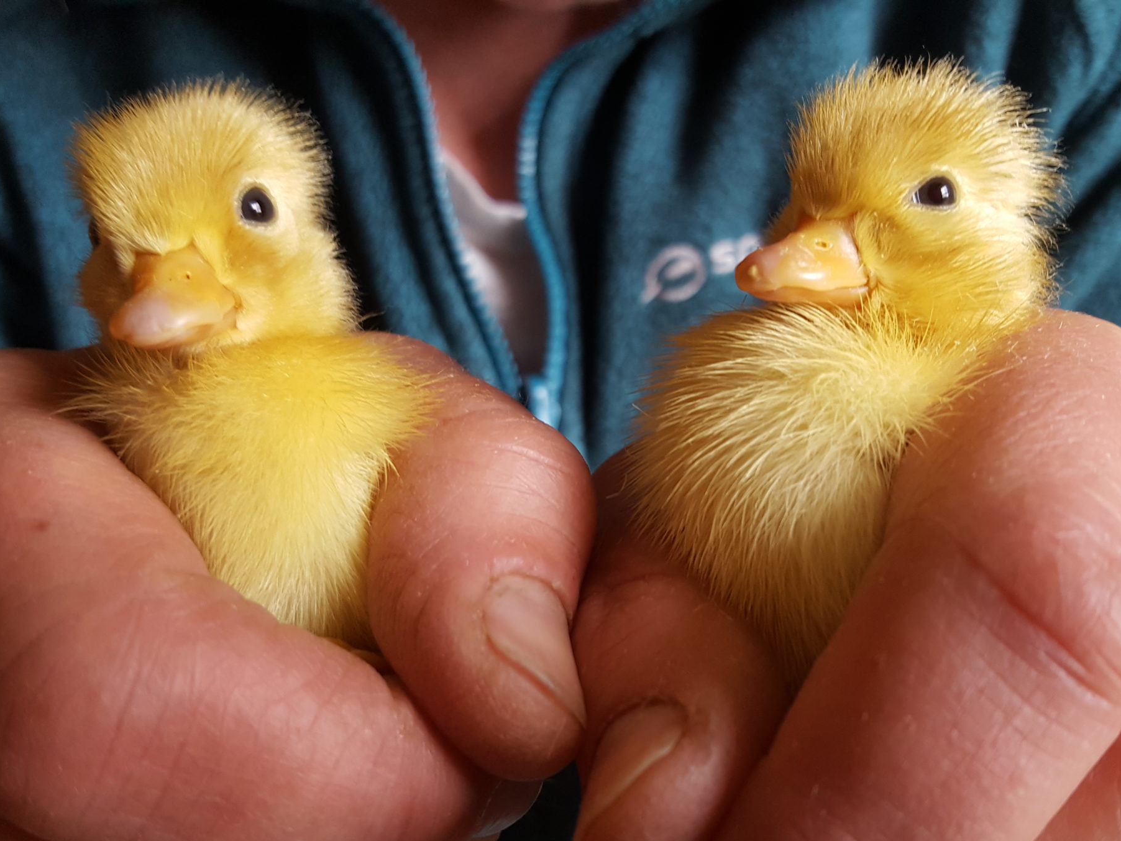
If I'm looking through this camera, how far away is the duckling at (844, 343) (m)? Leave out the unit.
0.144
